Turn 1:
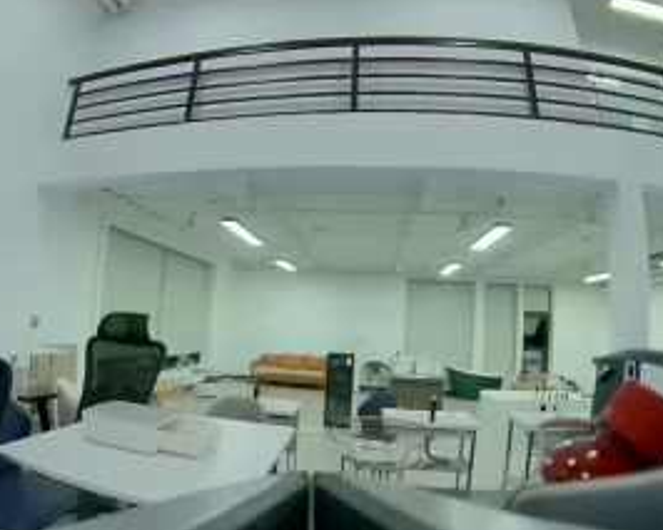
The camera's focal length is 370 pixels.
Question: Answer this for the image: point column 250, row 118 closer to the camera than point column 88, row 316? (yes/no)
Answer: yes

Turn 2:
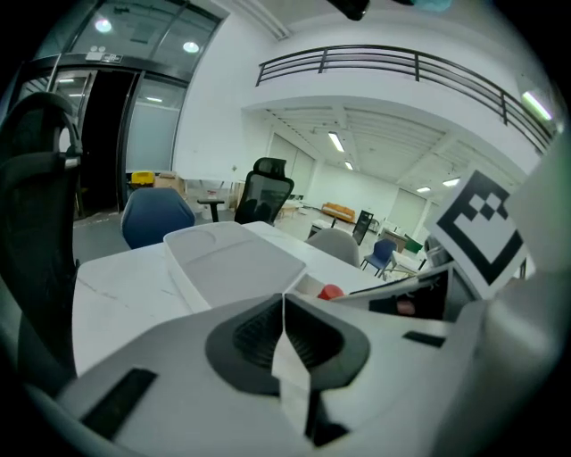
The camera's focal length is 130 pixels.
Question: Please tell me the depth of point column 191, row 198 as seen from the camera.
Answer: 2.07 m

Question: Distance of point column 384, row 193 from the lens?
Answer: 4.50 m

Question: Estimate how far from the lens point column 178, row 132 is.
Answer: 1.66 m

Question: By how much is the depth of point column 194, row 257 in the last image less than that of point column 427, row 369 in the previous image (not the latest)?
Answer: 5.73 m

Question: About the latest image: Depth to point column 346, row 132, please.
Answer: 2.59 m

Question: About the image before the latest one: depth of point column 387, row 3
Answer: 3.24 m

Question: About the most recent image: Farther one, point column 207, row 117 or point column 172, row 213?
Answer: point column 207, row 117

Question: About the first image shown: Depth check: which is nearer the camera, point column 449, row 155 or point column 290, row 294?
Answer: point column 449, row 155

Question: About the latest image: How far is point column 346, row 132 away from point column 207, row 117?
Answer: 2.97 m

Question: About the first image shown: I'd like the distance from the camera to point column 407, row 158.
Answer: 2.69 m

